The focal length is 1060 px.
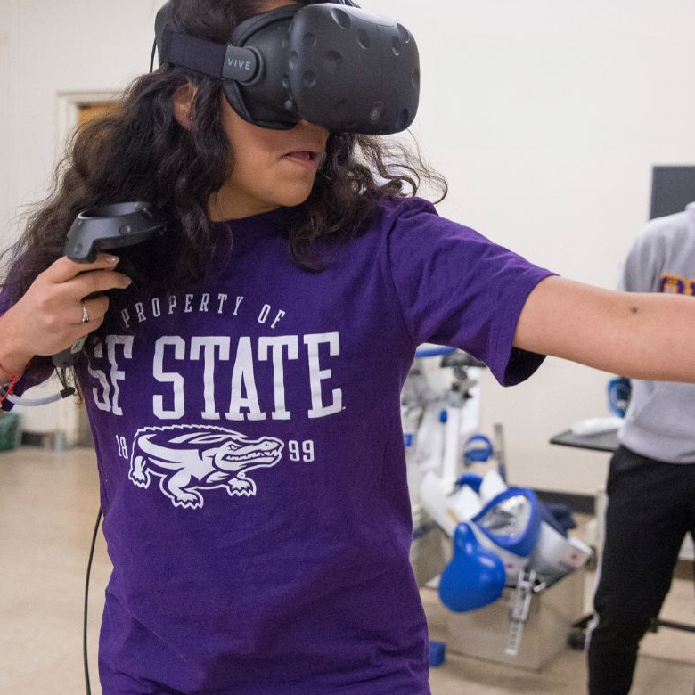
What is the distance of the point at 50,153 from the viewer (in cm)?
668

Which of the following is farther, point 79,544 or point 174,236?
point 79,544

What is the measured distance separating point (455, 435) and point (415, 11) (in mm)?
2576

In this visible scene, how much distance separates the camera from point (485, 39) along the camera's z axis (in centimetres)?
539

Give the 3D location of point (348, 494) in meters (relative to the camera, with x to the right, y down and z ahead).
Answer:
(0.00, 0.15, 1.09)

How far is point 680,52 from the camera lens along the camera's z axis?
495 cm

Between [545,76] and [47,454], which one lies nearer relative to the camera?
[545,76]

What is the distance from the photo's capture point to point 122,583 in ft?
3.79

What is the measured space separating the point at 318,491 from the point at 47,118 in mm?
6082

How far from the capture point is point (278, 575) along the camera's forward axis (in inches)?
42.3

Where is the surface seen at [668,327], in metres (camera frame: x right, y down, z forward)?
(0.27, -0.02, 0.89)

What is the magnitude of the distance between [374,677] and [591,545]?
142 inches

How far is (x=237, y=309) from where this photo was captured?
110 centimetres

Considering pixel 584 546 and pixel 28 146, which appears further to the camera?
pixel 28 146

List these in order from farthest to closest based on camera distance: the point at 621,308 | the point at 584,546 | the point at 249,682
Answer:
the point at 584,546, the point at 249,682, the point at 621,308

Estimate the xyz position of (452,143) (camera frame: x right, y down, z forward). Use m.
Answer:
(0.55, -1.08, 5.53)

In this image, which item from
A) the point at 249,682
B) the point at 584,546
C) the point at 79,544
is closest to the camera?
the point at 249,682

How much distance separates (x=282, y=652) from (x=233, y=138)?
53 centimetres

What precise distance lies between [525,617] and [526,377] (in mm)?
2450

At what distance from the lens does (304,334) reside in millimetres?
1074

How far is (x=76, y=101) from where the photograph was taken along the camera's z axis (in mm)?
6597

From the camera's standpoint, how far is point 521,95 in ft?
17.5

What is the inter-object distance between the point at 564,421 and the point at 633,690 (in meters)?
2.18
